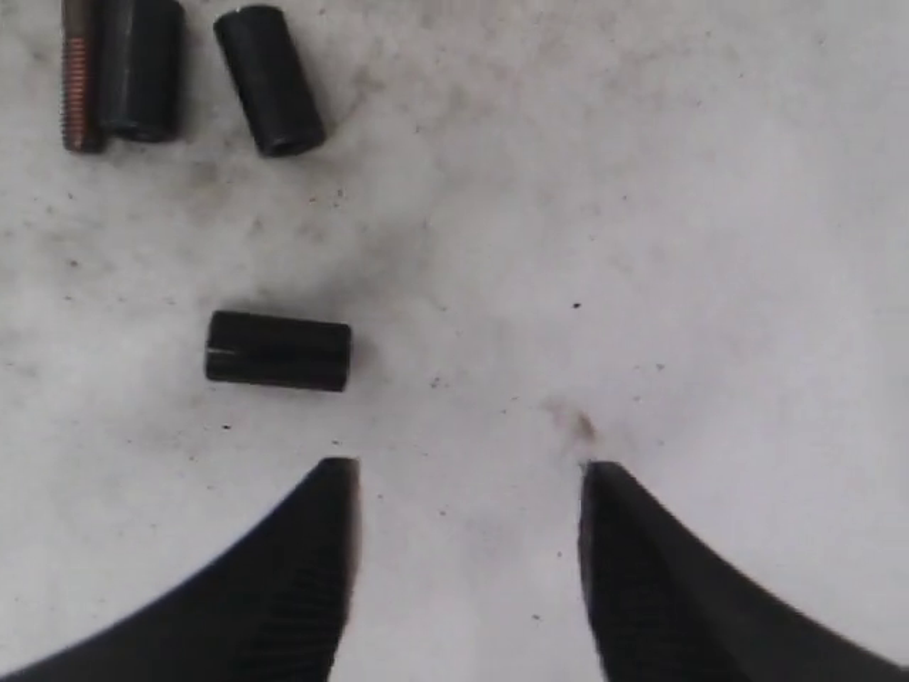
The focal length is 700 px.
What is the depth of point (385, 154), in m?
0.20
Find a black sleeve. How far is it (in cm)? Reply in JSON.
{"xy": [277, 351], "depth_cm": 17.2}
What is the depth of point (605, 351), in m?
0.21
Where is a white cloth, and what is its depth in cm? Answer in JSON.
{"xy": [682, 213], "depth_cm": 22.4}
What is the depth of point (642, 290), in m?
0.22
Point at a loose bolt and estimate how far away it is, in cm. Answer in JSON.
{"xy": [78, 85], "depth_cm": 16.4}
